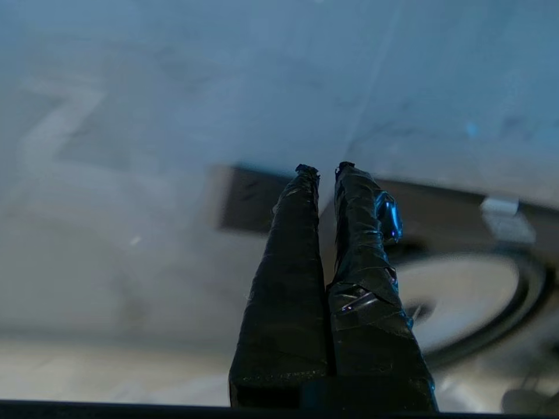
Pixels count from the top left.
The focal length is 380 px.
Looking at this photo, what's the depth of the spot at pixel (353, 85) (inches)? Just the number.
17.1
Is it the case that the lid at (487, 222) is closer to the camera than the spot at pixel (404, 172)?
yes
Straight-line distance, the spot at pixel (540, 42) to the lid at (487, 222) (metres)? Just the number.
0.314
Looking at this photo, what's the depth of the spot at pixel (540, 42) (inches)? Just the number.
17.5
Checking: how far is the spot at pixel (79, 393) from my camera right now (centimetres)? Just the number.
55.0
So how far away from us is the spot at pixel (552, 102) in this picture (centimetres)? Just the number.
48.6
